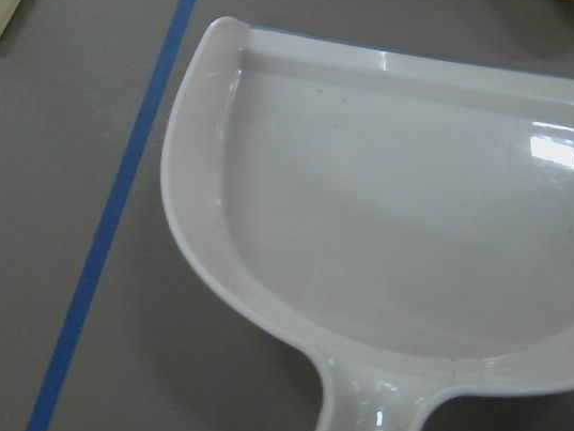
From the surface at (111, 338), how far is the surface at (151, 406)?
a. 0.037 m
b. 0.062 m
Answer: a
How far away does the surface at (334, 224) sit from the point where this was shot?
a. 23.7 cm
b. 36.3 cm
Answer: a
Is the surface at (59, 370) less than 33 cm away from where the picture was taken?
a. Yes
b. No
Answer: a
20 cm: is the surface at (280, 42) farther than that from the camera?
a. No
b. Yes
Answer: b
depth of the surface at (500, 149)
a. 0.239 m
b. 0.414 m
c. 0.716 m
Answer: a
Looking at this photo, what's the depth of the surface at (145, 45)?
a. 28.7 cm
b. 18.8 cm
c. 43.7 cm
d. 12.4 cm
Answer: a
